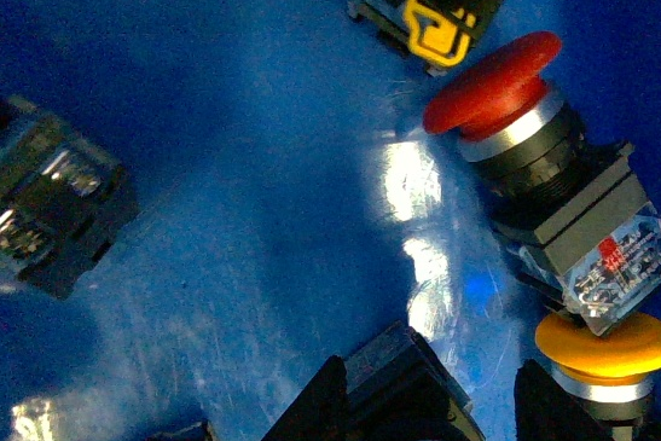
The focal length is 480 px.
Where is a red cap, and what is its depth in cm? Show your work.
Location: (496, 91)
Opposite edges: (437, 133), (561, 45)
Size in pixels = √((561 - 437)² + (133 - 45)²) = 152 px
True size ≈ 3.4 cm
Depth = focal length × true size / size in pixels = 480 × 3.4 / 152 = 10.7 cm
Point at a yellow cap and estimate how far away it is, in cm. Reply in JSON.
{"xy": [641, 347], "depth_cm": 12.8}
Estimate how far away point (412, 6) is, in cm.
9.9
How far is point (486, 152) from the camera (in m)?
0.118
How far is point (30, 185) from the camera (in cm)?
9.0
